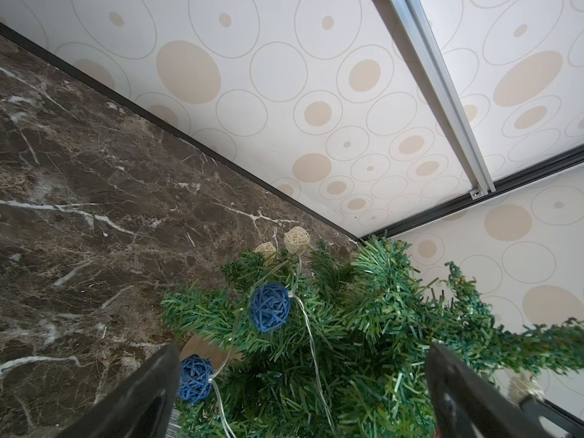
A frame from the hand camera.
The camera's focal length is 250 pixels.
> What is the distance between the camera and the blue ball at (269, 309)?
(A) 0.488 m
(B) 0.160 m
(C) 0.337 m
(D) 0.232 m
B
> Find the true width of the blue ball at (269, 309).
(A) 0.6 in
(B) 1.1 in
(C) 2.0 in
B
